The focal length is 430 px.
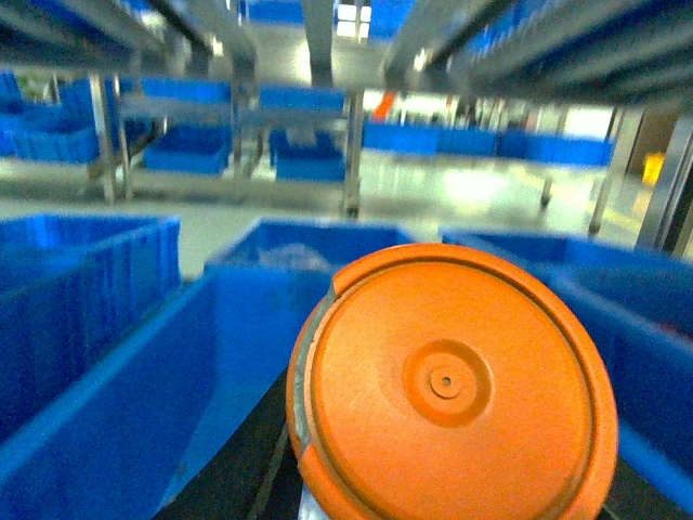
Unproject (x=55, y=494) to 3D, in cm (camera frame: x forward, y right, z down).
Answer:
(21.8, -15.0, 11.3)

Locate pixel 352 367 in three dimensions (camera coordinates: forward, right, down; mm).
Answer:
(66, 0, 15)

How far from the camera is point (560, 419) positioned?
0.06 meters

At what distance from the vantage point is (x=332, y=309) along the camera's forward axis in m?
0.07

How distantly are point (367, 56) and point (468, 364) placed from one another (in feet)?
2.85

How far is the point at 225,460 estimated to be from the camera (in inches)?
2.54

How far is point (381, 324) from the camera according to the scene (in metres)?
0.07

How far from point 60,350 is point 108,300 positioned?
0.560 feet

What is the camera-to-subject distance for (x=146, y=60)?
793mm

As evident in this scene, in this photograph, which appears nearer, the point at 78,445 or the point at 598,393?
the point at 598,393

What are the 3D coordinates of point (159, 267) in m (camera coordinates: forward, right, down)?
(0.866, -0.389, -0.005)

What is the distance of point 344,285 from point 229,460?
0.103ft

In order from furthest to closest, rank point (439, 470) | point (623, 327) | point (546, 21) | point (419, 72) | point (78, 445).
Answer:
point (419, 72) > point (546, 21) > point (623, 327) > point (78, 445) > point (439, 470)

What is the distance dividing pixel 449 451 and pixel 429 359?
1.3 centimetres

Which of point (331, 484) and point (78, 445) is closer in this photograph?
point (331, 484)

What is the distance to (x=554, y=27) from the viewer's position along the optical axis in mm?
543

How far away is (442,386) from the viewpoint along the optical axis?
64 millimetres

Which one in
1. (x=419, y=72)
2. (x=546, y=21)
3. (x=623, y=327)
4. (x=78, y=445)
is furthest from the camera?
(x=419, y=72)

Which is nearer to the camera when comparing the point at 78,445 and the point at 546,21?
the point at 78,445

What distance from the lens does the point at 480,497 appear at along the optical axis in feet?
0.20

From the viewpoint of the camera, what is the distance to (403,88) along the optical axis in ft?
2.72

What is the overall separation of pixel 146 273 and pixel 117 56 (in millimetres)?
396
